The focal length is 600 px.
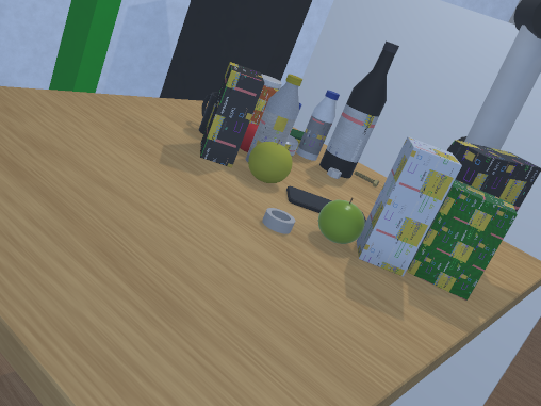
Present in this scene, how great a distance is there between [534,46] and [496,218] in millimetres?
405

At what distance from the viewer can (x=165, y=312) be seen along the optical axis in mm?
628

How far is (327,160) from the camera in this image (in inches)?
54.03

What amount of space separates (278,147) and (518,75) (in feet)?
1.53

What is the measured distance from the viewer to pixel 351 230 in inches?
37.87

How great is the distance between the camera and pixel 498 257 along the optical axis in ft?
4.14

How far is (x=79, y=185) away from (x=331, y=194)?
56.3 centimetres

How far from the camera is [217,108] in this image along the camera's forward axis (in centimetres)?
109.9

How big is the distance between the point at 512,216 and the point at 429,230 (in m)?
0.12

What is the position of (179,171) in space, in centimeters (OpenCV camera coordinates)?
(-15.6, -5.5, 102.2)

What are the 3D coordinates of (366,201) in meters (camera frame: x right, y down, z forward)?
(0.194, -0.003, 1.272)

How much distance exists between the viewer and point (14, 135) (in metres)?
0.89

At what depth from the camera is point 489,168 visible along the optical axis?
3.298ft

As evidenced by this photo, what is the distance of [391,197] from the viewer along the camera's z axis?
0.93 m

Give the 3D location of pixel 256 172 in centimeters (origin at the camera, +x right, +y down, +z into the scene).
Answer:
(-2.7, -5.7, 110.9)

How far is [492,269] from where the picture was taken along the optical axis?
46.43 inches

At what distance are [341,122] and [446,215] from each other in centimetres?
45.0

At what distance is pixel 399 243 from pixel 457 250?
89mm
